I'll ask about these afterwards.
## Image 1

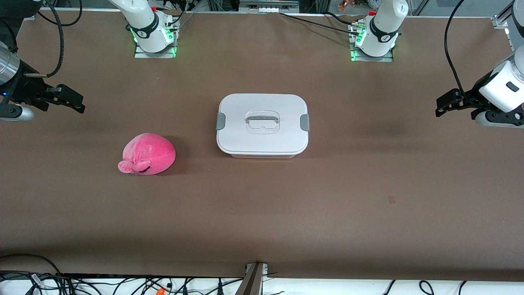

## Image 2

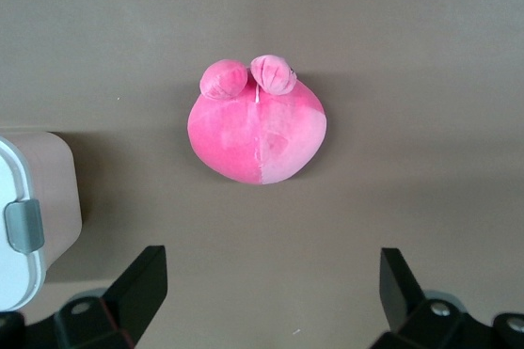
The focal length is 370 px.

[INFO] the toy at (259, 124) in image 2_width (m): 0.18
